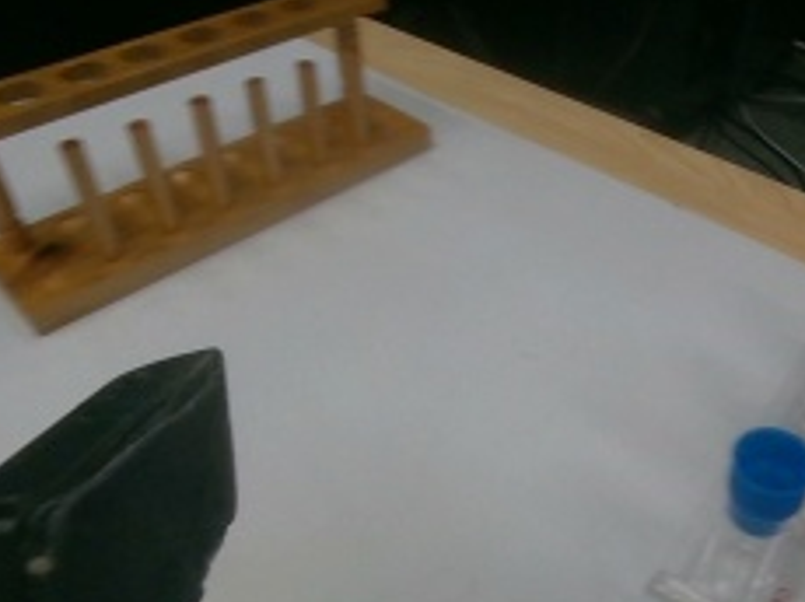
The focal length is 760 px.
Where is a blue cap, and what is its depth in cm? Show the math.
Pixel: (771, 474)
Edge pixels: (773, 428), (773, 533)
Size in the image = 533 - 428 = 105 px
Real size: about 2.2 cm
Distance = focal length * real size / size in the image = 760 * 2.2 / 105 = 15.9 cm
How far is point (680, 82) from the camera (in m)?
1.607
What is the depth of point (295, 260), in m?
0.384
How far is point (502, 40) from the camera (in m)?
1.596
